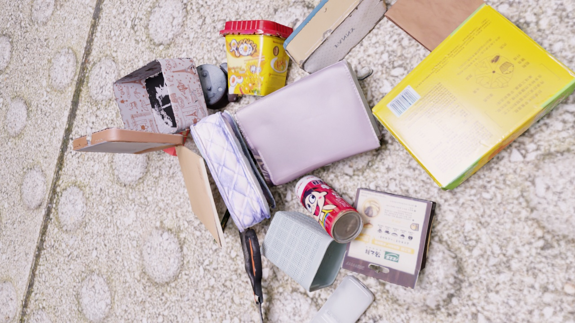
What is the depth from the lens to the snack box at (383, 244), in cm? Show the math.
Opposite edges: (399, 195), (382, 280)
True size parallel to the image plane ~ 13.1 cm
Apparent size = sqrt((399 - 382)**2 + (280 - 195)**2) = 87 px
Focal length ~ 410 px
Depth = focal length * true size / apparent size = 410 * 13.1 / 87 = 61.7 cm
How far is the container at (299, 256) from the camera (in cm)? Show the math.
Opposite edges: (270, 223), (337, 275)
True size parallel to the image plane ~ 13.7 cm
Apparent size = sqrt((337 - 270)**2 + (275 - 223)**2) = 85 px
Depth = focal length * true size / apparent size = 410 * 13.7 / 85 = 66.1 cm
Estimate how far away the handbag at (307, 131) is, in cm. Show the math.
Opposite edges: (249, 150), (366, 99)
True size parallel to the image plane ~ 20.4 cm
Apparent size = sqrt((366 - 249)**2 + (150 - 99)**2) = 128 px
Depth = focal length * true size / apparent size = 410 * 20.4 / 128 = 65.3 cm
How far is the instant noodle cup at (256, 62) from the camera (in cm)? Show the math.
Opposite edges: (256, 20), (256, 95)
True size parallel to the image plane ~ 13.5 cm
Apparent size = 95 - 20 = 75 px
Depth = focal length * true size / apparent size = 410 * 13.5 / 75 = 73.8 cm
